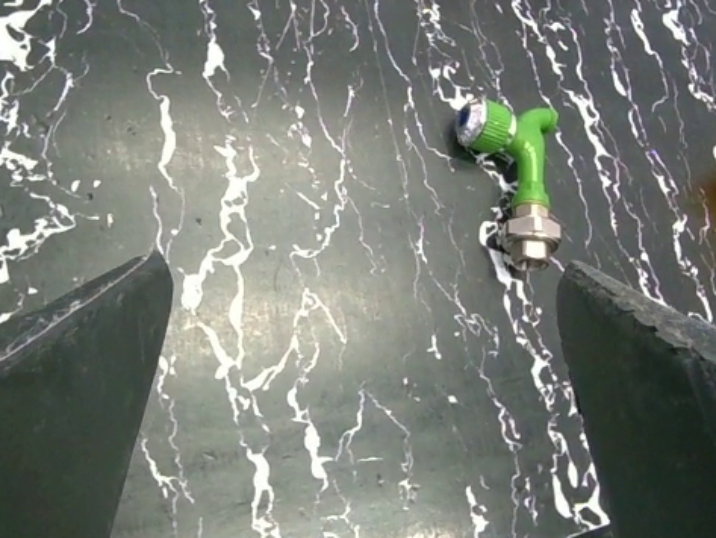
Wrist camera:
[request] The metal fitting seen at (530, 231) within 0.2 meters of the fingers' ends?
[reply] no
